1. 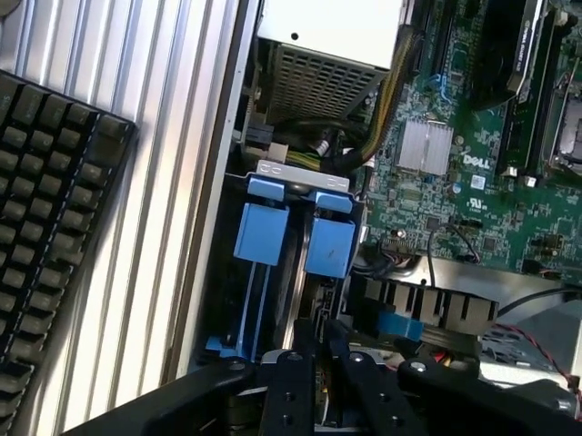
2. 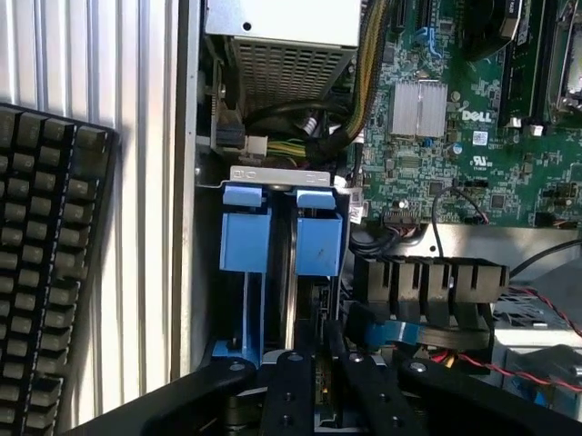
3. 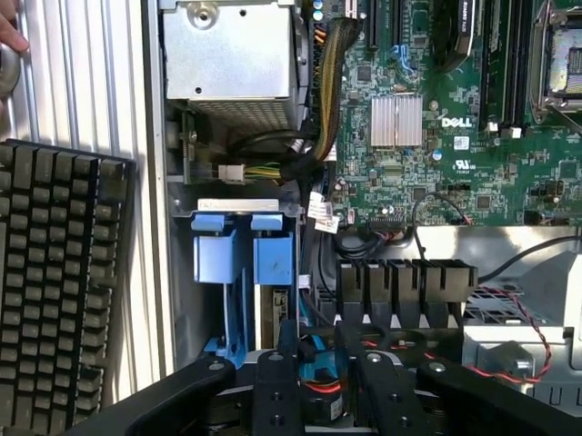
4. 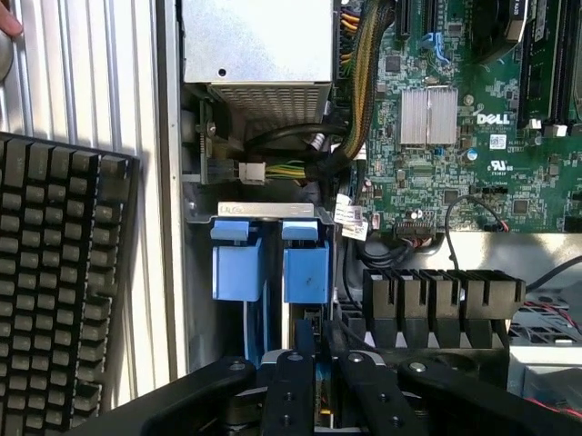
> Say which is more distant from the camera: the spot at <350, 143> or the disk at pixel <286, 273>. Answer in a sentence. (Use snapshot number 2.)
The spot at <350, 143> is further.
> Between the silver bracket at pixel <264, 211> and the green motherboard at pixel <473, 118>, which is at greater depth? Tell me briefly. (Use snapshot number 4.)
The green motherboard, by depth.
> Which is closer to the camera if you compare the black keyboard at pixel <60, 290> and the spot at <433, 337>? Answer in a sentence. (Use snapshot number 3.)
I'd say the spot at <433, 337>.
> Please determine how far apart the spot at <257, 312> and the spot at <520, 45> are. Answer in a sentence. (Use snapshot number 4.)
That's roughly 29.0 cm.
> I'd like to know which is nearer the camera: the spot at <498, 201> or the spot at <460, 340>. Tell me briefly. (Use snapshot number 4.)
Going with the spot at <460, 340>.
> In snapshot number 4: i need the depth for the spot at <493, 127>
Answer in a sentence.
It's roughly 29.0 cm from the lens.
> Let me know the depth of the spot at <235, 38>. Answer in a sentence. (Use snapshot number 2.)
It's 14.4 cm away.
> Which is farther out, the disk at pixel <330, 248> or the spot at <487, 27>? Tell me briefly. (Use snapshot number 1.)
The spot at <487, 27>, I'd say.
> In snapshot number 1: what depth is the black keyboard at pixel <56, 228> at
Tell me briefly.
Looks like 27.9 cm.
